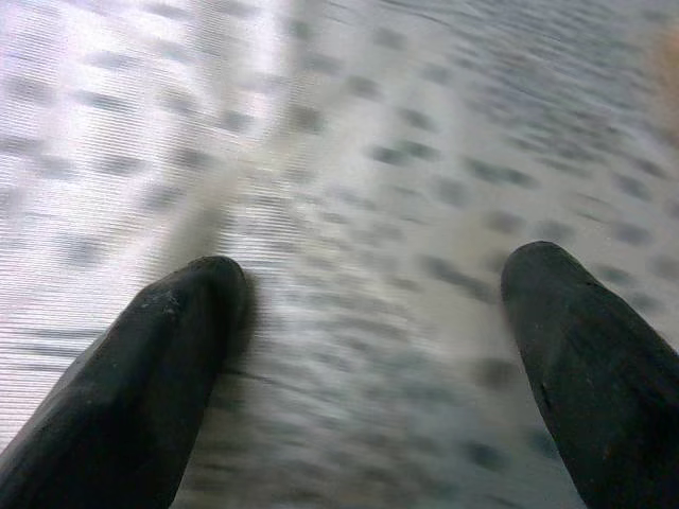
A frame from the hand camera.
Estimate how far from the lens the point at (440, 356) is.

9.6 cm

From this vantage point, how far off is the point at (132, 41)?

12.1 cm

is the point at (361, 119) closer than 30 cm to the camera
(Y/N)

Y

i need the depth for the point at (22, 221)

9.9 cm

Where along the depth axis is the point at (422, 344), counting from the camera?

9.7 cm

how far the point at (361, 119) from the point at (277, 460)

8.9 cm

